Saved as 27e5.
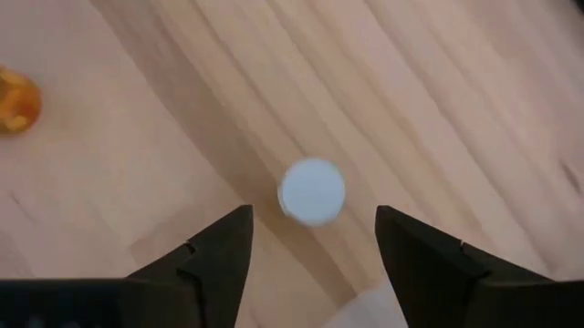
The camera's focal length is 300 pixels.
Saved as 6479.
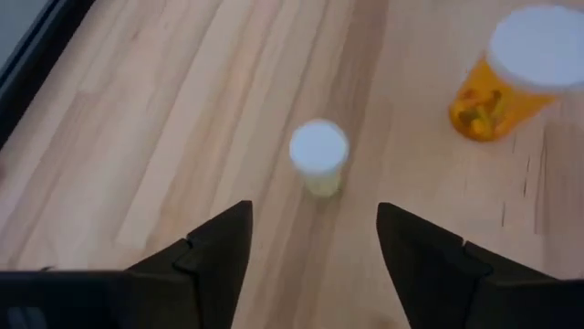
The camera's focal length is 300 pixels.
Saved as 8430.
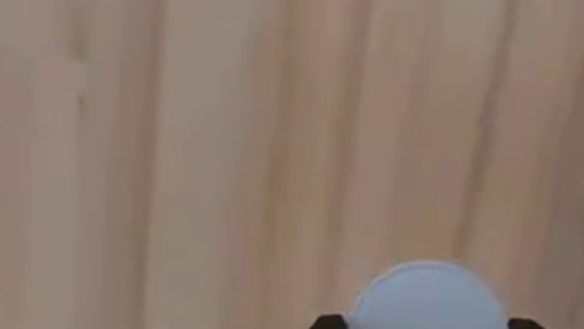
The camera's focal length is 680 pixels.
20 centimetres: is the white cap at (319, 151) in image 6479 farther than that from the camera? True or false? false
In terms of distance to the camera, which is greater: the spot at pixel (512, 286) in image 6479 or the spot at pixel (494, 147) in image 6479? the spot at pixel (494, 147) in image 6479
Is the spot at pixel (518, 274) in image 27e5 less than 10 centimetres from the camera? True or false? true
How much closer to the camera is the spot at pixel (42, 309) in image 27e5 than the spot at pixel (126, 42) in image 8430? 16.6 centimetres
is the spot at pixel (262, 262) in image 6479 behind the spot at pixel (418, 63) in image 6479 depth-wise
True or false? false
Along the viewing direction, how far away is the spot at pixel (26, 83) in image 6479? roughly 24.8 centimetres
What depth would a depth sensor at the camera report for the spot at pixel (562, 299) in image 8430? roughly 19.0 centimetres
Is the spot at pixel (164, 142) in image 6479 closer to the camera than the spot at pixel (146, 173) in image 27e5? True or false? false
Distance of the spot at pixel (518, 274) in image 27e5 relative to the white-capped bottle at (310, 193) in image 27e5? roughly 6.9 centimetres
